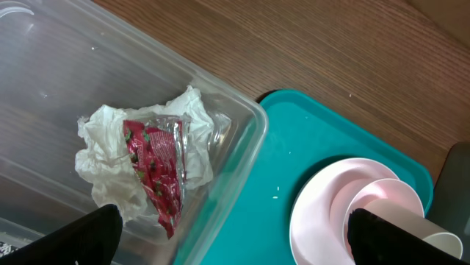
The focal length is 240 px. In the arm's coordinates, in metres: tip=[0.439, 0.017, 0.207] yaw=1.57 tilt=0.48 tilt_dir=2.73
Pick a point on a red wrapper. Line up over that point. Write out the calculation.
Red wrapper: pixel (156, 138)
Spot straight below the gripper: (202, 159)
Gap right in the image ≈ -0.048 m
Gap up in the image ≈ 0.024 m
Image right, in the arm's axes = (cos(yaw), sin(yaw)) = (cos(1.57), sin(1.57)) = (0.001, 1.000)
Image up, in the arm's axes = (-sin(yaw), cos(yaw)) = (-1.000, 0.001)
Move = gap right × image right + gap up × image up = -0.048 × (0.001, 1.000) + 0.024 × (-1.000, 0.001) = (-0.024, -0.048) m
Goal = tip + move = (0.439, 0.017) + (-0.024, -0.048) = (0.415, -0.031) m
Distance to move = √((-0.024)² + (-0.048)²) = 0.054 m
Lined up before moving (within 0.02 m)? 0.054 ≥ 0.02, so no
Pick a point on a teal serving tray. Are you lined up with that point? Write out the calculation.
Teal serving tray: pixel (313, 138)
Spot straight below the gripper: (202, 159)
Gap right in the image ≈ 0.154 m
Gap up in the image ≈ 0.022 m
Image right, in the arm's axes = (cos(yaw), sin(yaw)) = (cos(1.57), sin(1.57)) = (0.001, 1.000)
Image up, in the arm's axes = (-sin(yaw), cos(yaw)) = (-1.000, 0.001)
Move = gap right × image right + gap up × image up = 0.154 × (0.001, 1.000) + 0.022 × (-1.000, 0.001) = (-0.022, 0.154) m
Goal = tip + move = (0.439, 0.017) + (-0.022, 0.154) = (0.417, 0.171) m
Distance to move = √((-0.022)² + 0.154²) = 0.156 m
Lined up (within 0.02 m)? 0.156 ≥ 0.02, so no
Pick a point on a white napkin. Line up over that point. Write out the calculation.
White napkin: pixel (103, 166)
Spot straight below the gripper: (202, 159)
Gap right in the image ≈ -0.103 m
Gap up in the image ≈ -0.007 m
Image right, in the arm's axes = (cos(yaw), sin(yaw)) = (cos(1.57), sin(1.57)) = (0.001, 1.000)
Image up, in the arm's axes = (-sin(yaw), cos(yaw)) = (-1.000, 0.001)
Move = gap right × image right + gap up × image up = -0.103 × (0.001, 1.000) + (-0.007) × (-1.000, 0.001) = (0.007, -0.103) m
Goal = tip + move = (0.439, 0.017) + (0.007, -0.103) = (0.446, -0.086) m
Distance to move = √(0.007² + (-0.103)²) = 0.103 m
Lined up before moving (within 0.02 m)? 0.103 ≥ 0.02, so no
